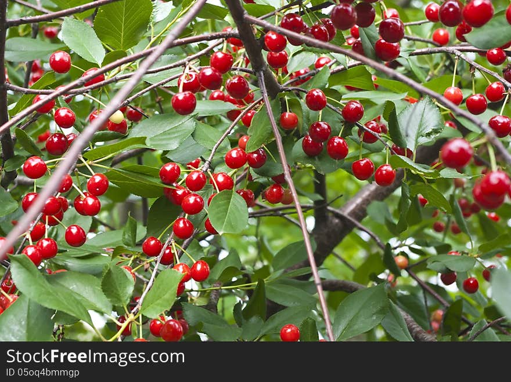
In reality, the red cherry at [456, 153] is 2 cm wide.
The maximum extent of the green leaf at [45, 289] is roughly 7 cm.
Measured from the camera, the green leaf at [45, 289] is 57 cm away.
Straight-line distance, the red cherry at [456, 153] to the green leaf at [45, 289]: 28 cm.
